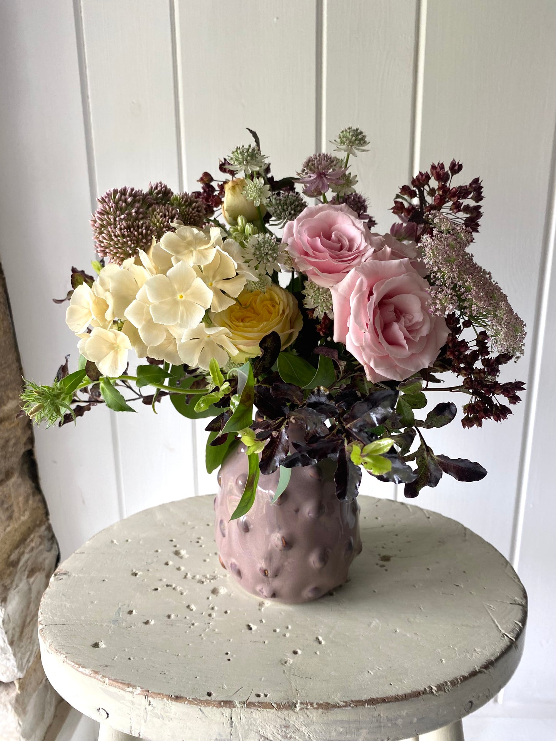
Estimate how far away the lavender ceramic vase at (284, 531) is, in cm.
59.8
